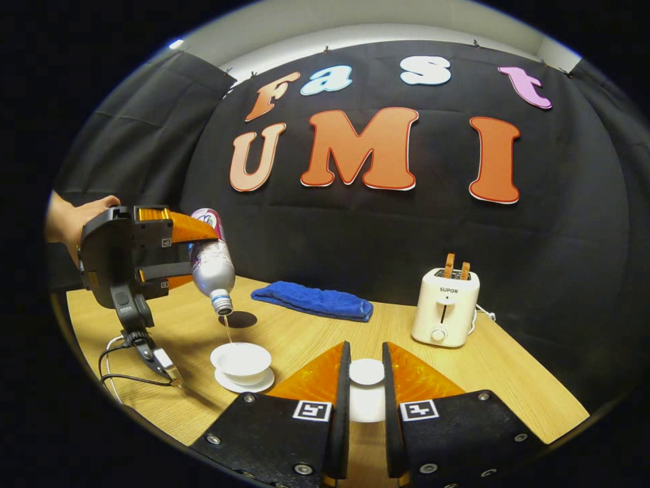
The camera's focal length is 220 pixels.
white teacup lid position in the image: x=366, y=373
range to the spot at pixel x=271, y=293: 0.621 metres.
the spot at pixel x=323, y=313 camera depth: 0.542 metres.
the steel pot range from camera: Can't see any steel pot.
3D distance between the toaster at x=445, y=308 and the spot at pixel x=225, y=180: 0.998 metres.
